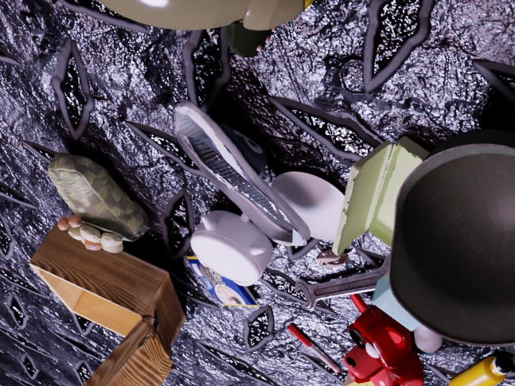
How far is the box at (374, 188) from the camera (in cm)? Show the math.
Edge pixels: (388, 142), (342, 253)
Real span ≈ 15.3 cm
Apparent span = sqrt((388 - 342)^2 + (253 - 142)^2) = 120 px
Focal length ≈ 730 px
Distance from the camera = focal length * real span / apparent span = 730 * 15.3 / 120 = 93.1 cm
